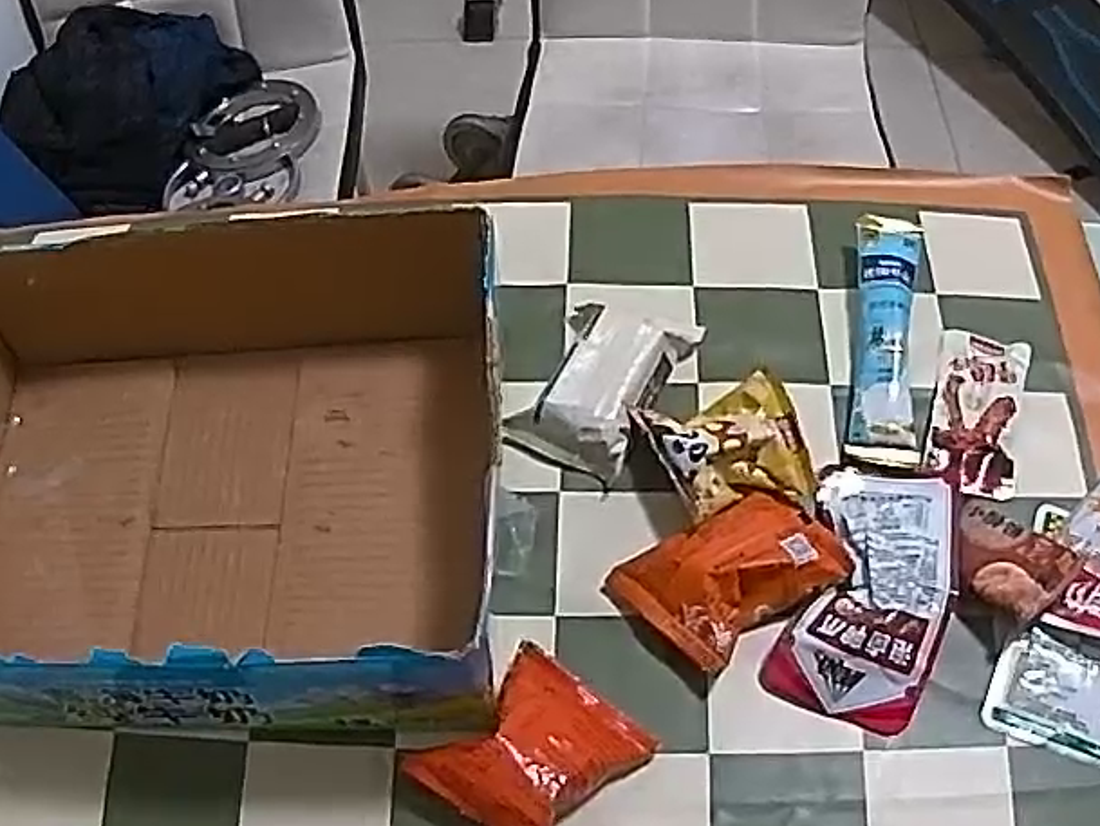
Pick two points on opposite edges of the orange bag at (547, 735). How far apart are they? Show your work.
True size ≈ 8.5 cm
Opposite edges: (469, 819), (590, 689)
Size in the image = √((590 − 469)² + (819 − 689)²) = 178 px
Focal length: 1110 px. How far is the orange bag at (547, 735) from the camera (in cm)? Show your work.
Distance from the camera = focal length × true size ÷ size in the image = 1110 × 8.5 ÷ 178 = 53.0 cm
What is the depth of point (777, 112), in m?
1.15
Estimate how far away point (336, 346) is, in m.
0.63
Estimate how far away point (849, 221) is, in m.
0.69
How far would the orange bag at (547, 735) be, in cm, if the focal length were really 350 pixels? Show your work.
Distance from the camera = focal length × true size ÷ size in the image = 350 × 8.5 ÷ 178 = 16.7 cm
